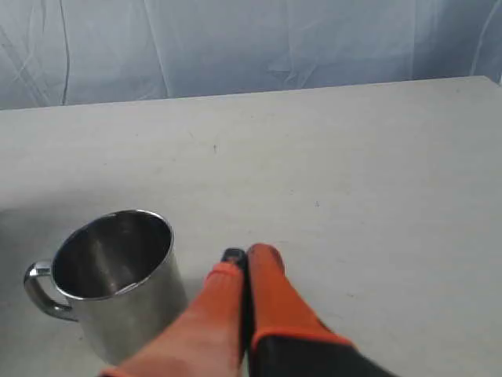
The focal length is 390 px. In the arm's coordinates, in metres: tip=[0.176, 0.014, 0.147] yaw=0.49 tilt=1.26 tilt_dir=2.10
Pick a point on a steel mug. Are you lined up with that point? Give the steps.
Steel mug: at (118, 276)
Spot straight below the gripper: below the image
Offset right in the image ≈ -0.123 m
Offset up in the image ≈ 0.124 m
Image right, in the arm's axes = (cos(yaw), sin(yaw)) = (cos(0.49), sin(0.49)) = (0.882, 0.471)
Image up, in the arm's axes = (-sin(yaw), cos(yaw)) = (-0.471, 0.882)
Move = offset right × image right + offset up × image up = -0.123 × (0.882, 0.471) + 0.124 × (-0.471, 0.882) = (-0.167, 0.051) m
Goal = tip + move = (0.176, 0.014) + (-0.167, 0.051) = (0.009, 0.065) m
Distance to move = √((-0.167)² + 0.051²) = 0.175 m
Lined up (within 0.02 m)? 0.175 ≥ 0.02, so no
